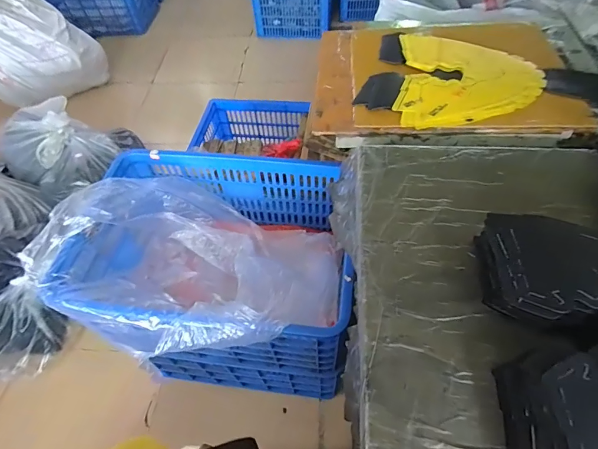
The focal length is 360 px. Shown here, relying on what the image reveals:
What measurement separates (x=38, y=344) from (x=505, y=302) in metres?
1.298

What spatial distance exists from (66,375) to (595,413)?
1.398m

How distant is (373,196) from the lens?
534mm

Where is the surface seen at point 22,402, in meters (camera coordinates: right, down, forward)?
(-0.862, 0.554, 1.141)

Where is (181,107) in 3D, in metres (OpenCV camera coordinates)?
(-0.652, -0.648, 2.039)

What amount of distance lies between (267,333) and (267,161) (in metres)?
0.415

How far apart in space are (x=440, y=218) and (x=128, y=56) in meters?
2.289

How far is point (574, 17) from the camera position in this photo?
2.247 ft

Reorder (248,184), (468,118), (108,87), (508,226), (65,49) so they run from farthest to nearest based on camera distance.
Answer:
(108,87) → (65,49) → (248,184) → (468,118) → (508,226)

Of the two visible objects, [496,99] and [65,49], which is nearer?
[496,99]

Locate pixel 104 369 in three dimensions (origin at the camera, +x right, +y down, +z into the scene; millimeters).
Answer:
(-673, 500, 1265)

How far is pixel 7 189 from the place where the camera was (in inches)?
49.48

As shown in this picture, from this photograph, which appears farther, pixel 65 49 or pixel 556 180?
pixel 65 49

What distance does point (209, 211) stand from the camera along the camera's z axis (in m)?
0.931

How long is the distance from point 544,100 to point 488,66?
12.1 centimetres

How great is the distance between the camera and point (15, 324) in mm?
1102

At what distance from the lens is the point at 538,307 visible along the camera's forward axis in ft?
1.197

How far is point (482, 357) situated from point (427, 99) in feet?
1.461

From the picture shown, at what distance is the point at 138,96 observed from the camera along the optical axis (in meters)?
2.025

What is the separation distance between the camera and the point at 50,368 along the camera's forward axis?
1.181 metres

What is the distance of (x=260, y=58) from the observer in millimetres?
2004

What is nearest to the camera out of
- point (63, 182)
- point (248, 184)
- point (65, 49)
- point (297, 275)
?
point (297, 275)

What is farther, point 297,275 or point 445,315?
point 297,275
